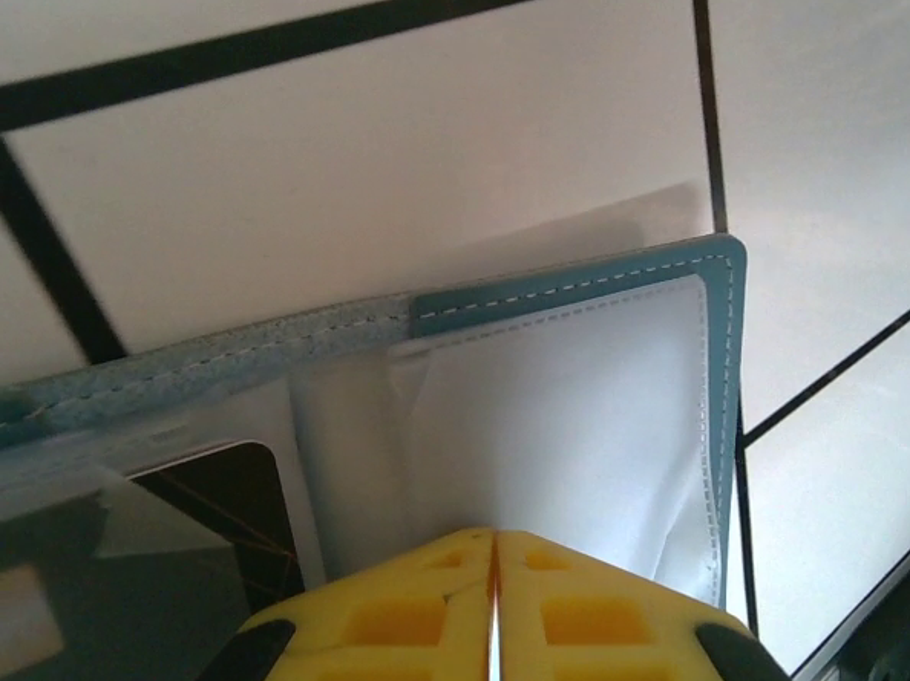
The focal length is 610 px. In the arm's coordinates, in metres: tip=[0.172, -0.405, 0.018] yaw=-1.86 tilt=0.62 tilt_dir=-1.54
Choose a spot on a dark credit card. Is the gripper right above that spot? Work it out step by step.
Dark credit card: at (198, 510)
Going straight down, the gripper lands at: (466, 530)
Gap right in the image ≈ -0.039 m
Gap up in the image ≈ 0.019 m
Image right, in the arm's axes = (cos(yaw), sin(yaw)) = (cos(-1.86), sin(-1.86)) = (-0.285, -0.958)
Image up, in the arm's axes = (-sin(yaw), cos(yaw)) = (0.958, -0.285)
Move = gap right × image right + gap up × image up = -0.039 × (-0.285, -0.958) + 0.019 × (0.958, -0.285) = (0.029, 0.032) m
Goal = tip + move = (0.172, -0.405) + (0.029, 0.032) = (0.201, -0.373) m
Distance to move = √(0.029² + 0.032²) = 0.043 m
Lined up (within 0.02 m)? 0.043 ≥ 0.02, so no
